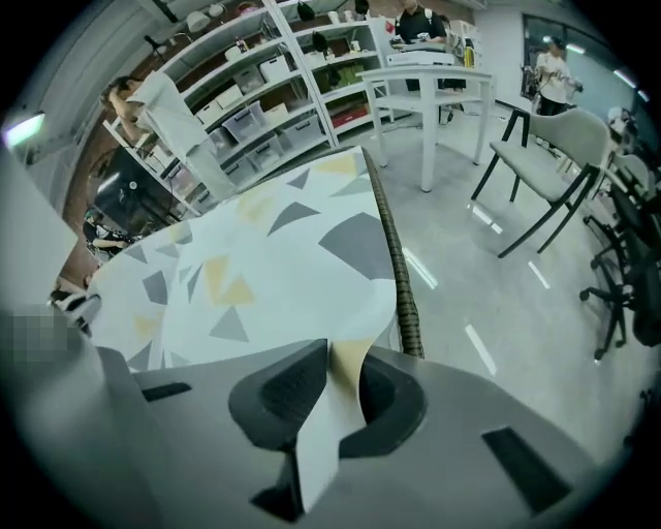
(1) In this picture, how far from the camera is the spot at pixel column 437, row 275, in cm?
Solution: About 73.9 cm from the camera.
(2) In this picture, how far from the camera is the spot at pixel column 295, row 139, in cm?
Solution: Looks like 153.2 cm.
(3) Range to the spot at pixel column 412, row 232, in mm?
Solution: Around 882 mm.
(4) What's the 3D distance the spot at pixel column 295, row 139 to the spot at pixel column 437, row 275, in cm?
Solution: Looks like 198.4 cm.
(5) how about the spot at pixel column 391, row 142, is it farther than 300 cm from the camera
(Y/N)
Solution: N.
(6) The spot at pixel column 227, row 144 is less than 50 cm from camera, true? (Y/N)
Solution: N.
